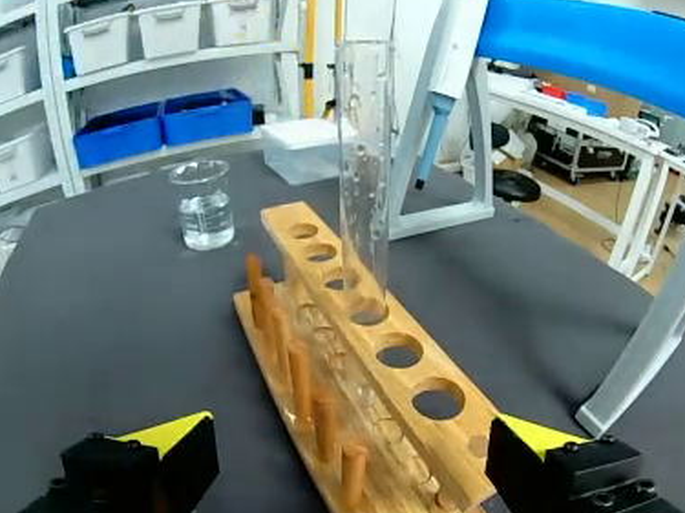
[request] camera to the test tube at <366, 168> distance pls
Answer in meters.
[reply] 0.142
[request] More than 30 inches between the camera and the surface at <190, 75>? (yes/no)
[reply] Yes
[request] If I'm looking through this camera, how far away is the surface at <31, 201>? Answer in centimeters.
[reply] 161.1
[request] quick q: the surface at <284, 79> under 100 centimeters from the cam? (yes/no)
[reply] No
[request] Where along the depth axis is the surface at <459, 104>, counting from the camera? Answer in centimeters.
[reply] 266.7
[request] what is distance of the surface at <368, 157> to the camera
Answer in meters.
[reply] 0.139
